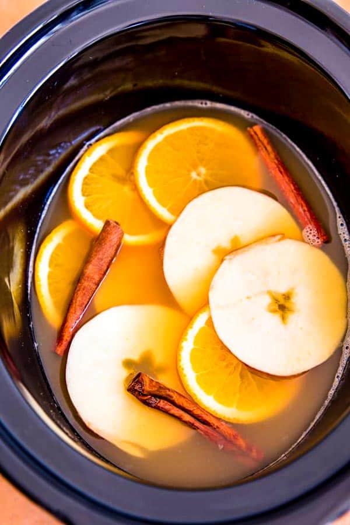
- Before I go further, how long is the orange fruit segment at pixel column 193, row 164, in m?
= 0.069
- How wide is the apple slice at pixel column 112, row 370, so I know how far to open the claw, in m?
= 0.076
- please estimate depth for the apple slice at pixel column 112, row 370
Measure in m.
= 0.463
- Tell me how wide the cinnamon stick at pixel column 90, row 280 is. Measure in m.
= 0.012
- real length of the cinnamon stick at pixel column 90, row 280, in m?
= 0.077
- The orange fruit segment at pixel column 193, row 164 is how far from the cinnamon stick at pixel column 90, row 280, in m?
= 0.091
